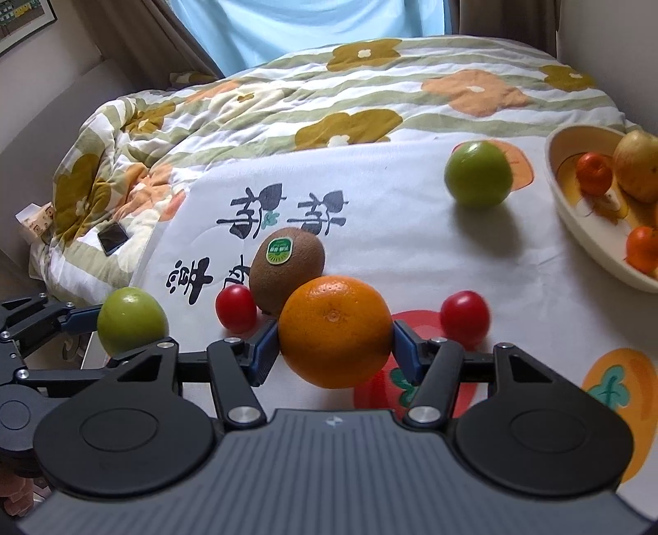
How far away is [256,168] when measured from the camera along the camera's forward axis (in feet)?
1.094

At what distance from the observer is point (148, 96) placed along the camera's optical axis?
43.39 inches

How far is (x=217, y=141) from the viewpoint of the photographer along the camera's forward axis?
81.7 cm

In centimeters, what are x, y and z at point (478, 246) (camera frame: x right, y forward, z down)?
(10.9, 21.2, -0.5)

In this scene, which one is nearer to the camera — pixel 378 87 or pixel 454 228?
pixel 454 228

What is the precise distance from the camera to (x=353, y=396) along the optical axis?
0.172 meters

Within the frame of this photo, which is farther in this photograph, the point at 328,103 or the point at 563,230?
the point at 328,103

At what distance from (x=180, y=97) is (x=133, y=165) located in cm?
43.7

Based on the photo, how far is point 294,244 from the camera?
0.204 m

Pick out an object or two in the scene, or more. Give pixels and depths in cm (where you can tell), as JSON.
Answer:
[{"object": "orange", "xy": [335, 331], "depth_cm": 11.5}, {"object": "cream bowl", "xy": [576, 214]}, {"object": "yellowish apple", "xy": [638, 165]}, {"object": "floral quilt", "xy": [288, 95], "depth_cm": 88.0}, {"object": "dark phone", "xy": [113, 239], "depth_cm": 66.3}, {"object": "kiwi", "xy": [288, 268], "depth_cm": 19.7}]

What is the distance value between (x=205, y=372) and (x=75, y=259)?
86.2 centimetres

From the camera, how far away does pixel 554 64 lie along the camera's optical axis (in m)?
0.716

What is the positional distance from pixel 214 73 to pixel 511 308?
1714 millimetres

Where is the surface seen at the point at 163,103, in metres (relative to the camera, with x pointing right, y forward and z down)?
(-0.720, 1.047, -0.636)

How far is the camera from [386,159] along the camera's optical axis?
0.292m

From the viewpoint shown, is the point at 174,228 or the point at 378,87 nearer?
the point at 174,228

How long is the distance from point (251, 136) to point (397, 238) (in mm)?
683

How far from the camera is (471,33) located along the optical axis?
1.014 metres
